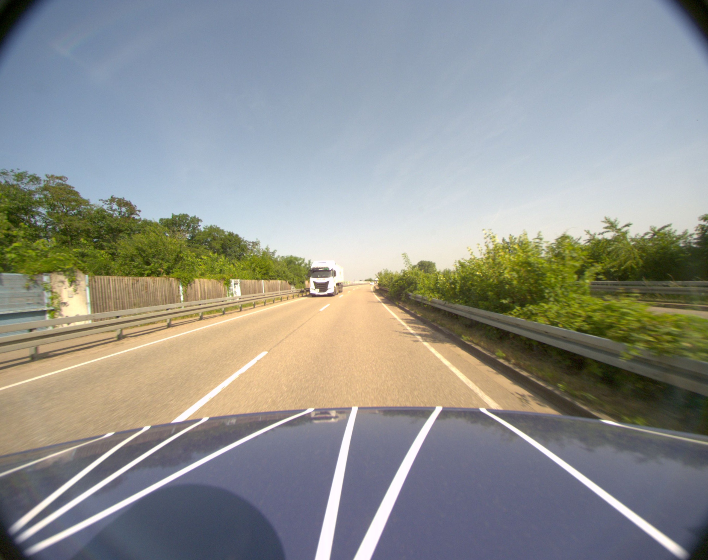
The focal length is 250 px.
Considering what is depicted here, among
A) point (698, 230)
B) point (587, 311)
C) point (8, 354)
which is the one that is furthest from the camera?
point (698, 230)

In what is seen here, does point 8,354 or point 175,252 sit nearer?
point 8,354

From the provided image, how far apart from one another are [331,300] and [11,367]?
1704cm

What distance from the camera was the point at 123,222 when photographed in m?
33.8

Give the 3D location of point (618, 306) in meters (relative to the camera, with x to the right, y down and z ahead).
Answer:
(3.18, 0.29, 3.00)

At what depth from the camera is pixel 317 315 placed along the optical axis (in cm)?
1250

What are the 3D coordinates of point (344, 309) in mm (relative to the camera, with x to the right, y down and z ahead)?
(-635, 1573, 14601)

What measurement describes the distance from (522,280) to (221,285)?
18533 mm

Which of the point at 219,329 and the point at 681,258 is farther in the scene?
the point at 681,258

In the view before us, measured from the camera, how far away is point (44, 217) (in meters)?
29.4

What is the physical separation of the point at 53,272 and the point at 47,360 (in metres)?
3.71

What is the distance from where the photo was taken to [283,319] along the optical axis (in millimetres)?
11585

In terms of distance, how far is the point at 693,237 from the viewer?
43.1 ft

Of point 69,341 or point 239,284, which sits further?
point 239,284

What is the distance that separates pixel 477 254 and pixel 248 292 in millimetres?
20491

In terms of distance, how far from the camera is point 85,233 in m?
32.2

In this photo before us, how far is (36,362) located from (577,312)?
10.9 metres

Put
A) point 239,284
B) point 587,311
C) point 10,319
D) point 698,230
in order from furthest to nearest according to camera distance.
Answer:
point 239,284, point 698,230, point 10,319, point 587,311

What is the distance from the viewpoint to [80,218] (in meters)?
29.0

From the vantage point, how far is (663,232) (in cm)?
1582

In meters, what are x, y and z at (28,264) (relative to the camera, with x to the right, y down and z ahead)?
(-10.63, -0.59, 8.09)

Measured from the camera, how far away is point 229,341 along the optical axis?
7.42 metres

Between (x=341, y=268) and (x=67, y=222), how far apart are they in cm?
3242
